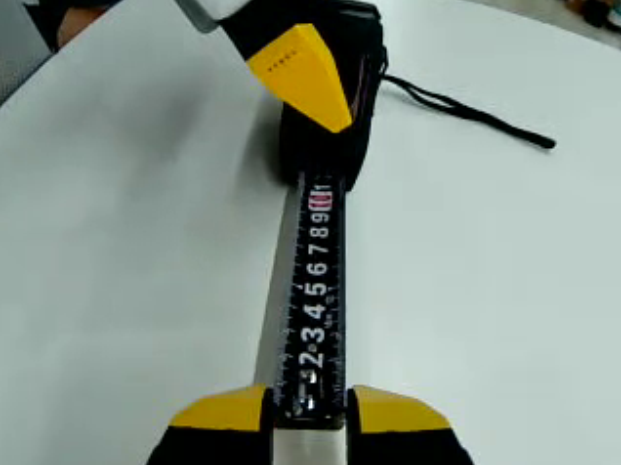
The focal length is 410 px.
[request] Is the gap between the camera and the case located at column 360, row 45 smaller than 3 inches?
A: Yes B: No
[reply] B
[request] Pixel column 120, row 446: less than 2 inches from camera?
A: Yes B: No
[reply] B
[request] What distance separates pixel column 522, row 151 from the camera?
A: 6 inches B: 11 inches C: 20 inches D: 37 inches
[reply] B
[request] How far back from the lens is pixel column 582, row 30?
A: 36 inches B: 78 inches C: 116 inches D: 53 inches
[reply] C
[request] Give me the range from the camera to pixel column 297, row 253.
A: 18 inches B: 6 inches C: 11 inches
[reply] B
